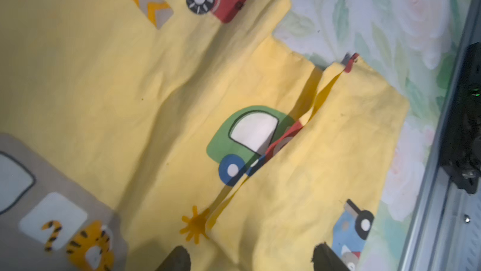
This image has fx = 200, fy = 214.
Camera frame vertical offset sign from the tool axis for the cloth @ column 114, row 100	up
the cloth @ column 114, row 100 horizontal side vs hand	left
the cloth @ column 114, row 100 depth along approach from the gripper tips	37 millimeters
